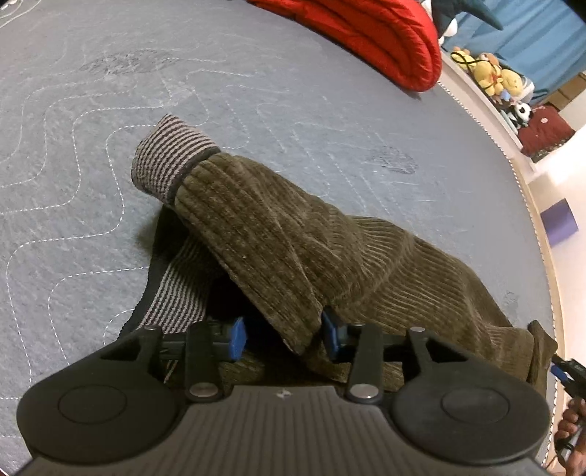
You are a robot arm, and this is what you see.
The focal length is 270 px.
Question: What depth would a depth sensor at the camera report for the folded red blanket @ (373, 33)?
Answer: 0.538 m.

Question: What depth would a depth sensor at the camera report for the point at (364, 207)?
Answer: 0.331 m.

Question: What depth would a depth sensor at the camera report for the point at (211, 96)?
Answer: 0.301 m.

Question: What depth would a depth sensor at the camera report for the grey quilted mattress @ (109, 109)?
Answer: 0.230 m.

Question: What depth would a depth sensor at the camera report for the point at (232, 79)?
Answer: 0.334 m.

